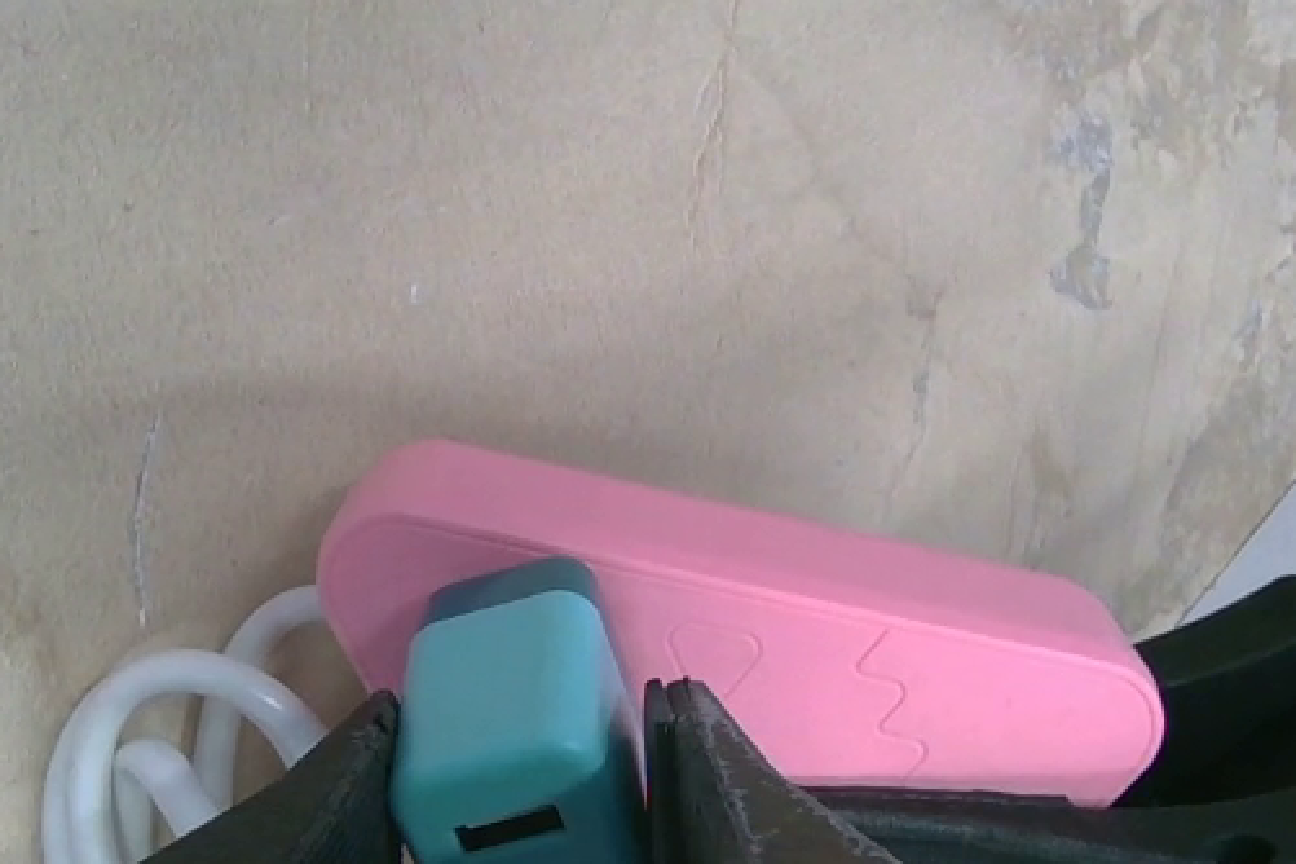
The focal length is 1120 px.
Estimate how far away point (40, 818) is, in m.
0.185
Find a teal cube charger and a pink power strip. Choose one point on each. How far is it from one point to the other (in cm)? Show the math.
Teal cube charger: pixel (518, 779), depth ≈ 12.4 cm
Pink power strip: pixel (914, 668), depth ≈ 17.0 cm
Offset in the image plane ≈ 5.7 cm
Depth offset = 17.0 − 12.4 = 4.6 cm
Straight-line distance = √(offset in the image plane² + depth offset²) = √(5.7² + 4.6²) = 7.3 cm
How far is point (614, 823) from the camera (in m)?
0.128
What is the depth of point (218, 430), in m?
0.193
